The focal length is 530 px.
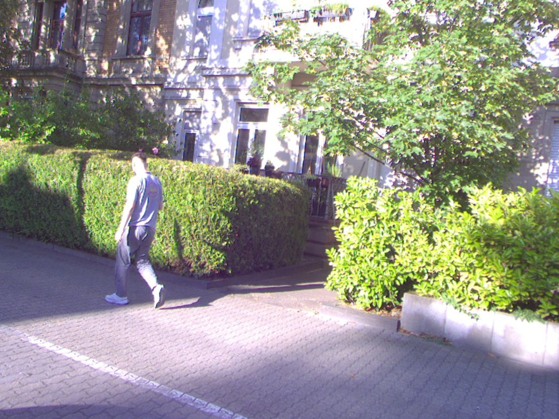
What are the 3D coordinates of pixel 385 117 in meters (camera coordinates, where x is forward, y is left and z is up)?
(6.83, -1.35, 1.13)

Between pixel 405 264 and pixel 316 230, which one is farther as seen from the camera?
pixel 316 230

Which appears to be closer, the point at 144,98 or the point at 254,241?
the point at 254,241

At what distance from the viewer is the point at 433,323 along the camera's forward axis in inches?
245

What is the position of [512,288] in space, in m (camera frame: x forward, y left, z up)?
(5.71, -2.45, -0.81)

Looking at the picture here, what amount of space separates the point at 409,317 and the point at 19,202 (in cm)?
707

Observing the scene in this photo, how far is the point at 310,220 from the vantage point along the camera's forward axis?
11.2 meters

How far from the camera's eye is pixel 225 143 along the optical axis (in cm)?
1478

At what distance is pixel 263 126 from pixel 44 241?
692 centimetres

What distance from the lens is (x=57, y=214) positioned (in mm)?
8838

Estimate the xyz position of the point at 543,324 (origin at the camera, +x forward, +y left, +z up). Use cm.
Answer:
(571, -277, -117)

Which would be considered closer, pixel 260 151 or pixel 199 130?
pixel 260 151

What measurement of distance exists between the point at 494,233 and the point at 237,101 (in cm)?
1014

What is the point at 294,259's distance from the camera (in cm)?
1013

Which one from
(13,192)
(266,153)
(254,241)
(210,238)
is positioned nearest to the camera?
(210,238)

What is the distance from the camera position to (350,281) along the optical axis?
6.74 m

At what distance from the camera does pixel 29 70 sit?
747 inches

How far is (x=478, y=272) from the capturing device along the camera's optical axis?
19.6ft

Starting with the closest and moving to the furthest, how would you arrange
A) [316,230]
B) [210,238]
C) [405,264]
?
1. [405,264]
2. [210,238]
3. [316,230]

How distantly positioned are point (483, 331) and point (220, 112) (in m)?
10.6

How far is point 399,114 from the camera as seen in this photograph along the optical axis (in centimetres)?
669

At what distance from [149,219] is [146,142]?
9506 millimetres

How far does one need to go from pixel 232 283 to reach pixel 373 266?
258 cm
